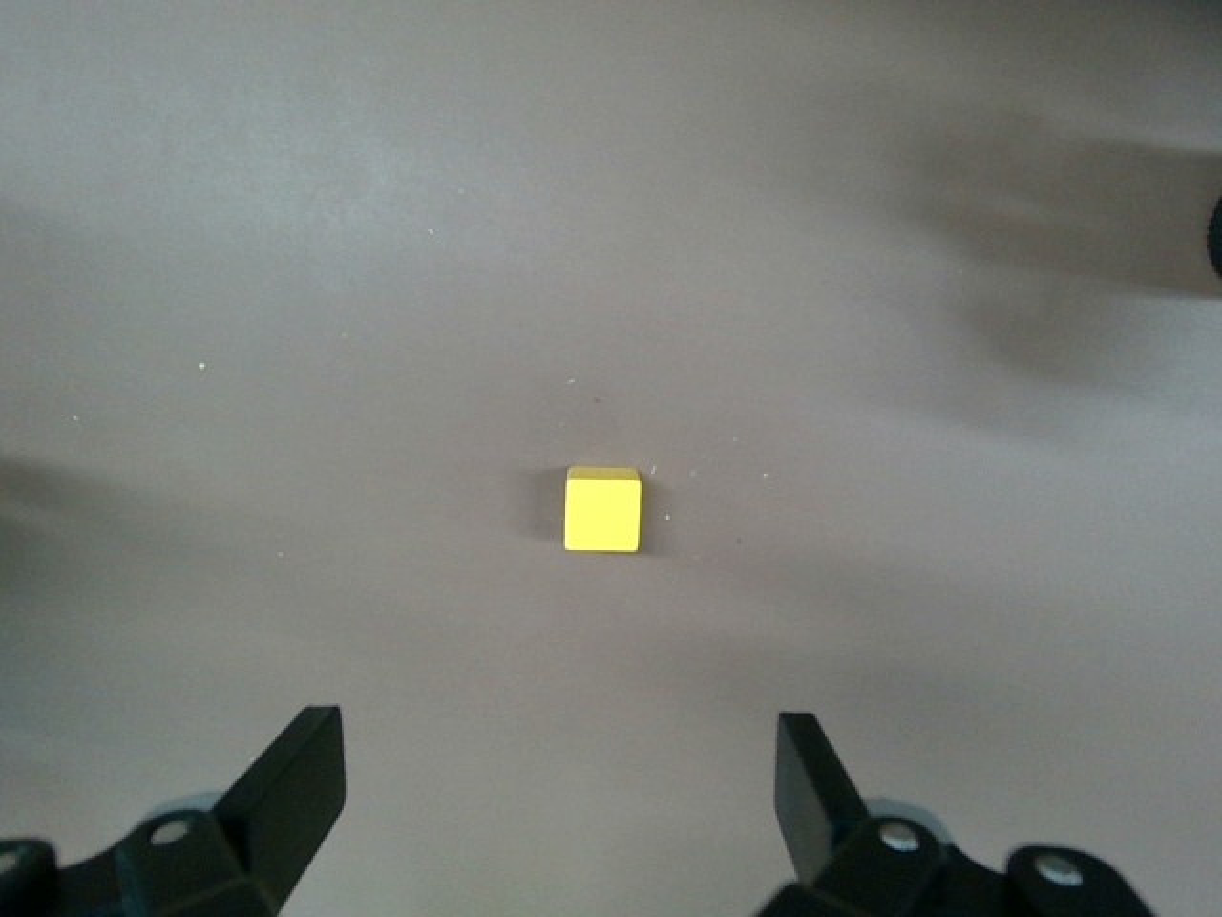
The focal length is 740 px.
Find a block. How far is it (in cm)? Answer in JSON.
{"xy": [604, 511], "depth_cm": 49.3}
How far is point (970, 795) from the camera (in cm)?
58.1
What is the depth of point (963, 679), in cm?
56.6
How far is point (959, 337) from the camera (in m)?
0.52
